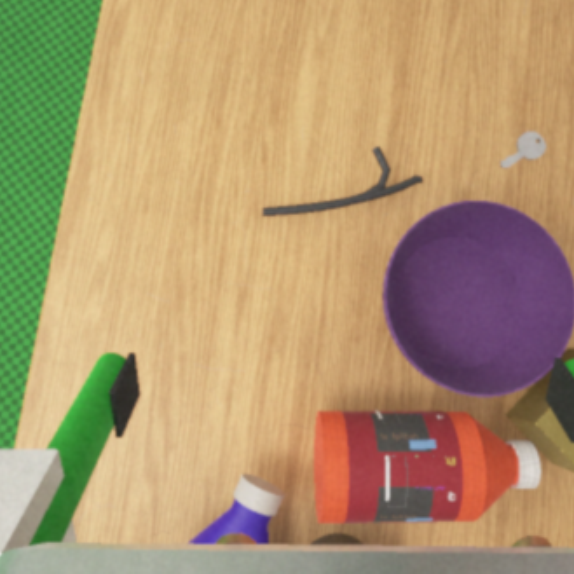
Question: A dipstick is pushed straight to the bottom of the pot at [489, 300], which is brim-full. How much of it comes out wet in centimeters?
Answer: Roughly 4.7 cm.

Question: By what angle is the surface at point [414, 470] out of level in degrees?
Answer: Roughly 6°.

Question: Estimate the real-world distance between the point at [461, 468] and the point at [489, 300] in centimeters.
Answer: Roughly 13.1 cm.

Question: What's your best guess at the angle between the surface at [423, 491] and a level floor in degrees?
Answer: Roughly 15°.

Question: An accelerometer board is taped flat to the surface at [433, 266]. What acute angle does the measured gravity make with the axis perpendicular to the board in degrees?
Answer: Roughly 0°.

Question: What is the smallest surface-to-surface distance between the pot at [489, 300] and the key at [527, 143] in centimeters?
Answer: Roughly 5.9 cm.

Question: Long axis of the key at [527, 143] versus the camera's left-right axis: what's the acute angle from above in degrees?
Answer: Roughly 35°.

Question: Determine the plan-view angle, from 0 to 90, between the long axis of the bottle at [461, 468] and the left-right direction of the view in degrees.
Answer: Roughly 1°.

